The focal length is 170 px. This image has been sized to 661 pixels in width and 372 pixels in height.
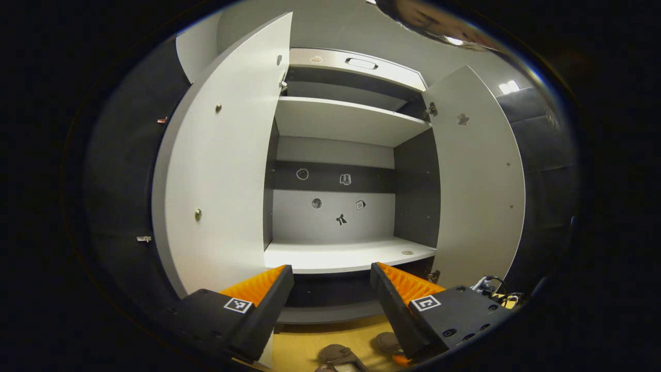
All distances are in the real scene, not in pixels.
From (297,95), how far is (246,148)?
1.675 ft

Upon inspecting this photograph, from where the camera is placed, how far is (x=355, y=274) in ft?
1.93

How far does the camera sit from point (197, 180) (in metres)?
0.09

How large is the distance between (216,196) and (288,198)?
1.522 ft

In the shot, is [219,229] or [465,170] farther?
[465,170]

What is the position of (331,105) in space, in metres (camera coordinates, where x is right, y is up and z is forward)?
(0.004, 0.259, 0.391)

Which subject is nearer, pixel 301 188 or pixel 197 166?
pixel 197 166

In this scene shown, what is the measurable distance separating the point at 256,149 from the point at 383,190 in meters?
0.53

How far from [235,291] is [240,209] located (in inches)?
5.16

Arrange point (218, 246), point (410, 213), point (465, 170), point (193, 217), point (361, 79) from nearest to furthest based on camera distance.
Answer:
1. point (193, 217)
2. point (218, 246)
3. point (465, 170)
4. point (361, 79)
5. point (410, 213)

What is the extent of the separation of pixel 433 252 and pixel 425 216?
13.8 centimetres

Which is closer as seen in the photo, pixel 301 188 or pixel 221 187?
pixel 221 187

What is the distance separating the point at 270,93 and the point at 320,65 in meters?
0.27

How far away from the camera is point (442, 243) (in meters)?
0.36

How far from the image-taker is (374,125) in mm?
495

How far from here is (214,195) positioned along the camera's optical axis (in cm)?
12.0

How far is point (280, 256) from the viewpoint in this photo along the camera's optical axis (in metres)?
0.38

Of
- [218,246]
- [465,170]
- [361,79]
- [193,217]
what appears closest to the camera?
[193,217]

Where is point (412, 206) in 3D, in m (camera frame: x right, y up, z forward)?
(0.297, -0.067, 0.540)

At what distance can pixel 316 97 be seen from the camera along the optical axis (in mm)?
572

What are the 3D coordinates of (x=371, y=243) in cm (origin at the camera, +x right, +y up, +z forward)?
(14.5, -21.2, 54.1)

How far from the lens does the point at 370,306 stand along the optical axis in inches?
14.41

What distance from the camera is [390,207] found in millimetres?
651
